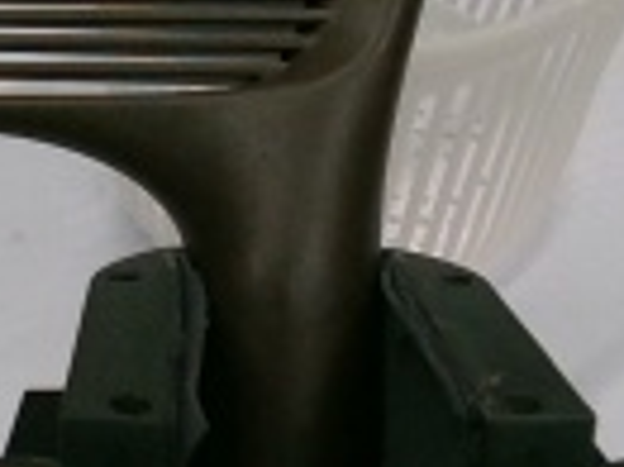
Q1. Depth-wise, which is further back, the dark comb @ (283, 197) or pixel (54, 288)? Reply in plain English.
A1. Pixel (54, 288) is the more distant one.

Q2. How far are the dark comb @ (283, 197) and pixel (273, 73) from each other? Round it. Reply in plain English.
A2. Estimated: 1 cm.

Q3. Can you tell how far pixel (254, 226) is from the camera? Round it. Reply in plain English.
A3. Pixel (254, 226) sits about 10 cm away.

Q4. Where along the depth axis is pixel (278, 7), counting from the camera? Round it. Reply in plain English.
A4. 10 cm or so.

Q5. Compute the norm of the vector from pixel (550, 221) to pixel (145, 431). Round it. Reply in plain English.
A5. approx 23 cm

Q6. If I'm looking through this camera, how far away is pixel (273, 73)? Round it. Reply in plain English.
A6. I'd say 10 cm.

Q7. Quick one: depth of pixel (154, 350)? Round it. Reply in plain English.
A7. That's 9 cm.

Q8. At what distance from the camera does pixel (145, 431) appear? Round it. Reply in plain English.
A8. The camera is 8 cm from pixel (145, 431).

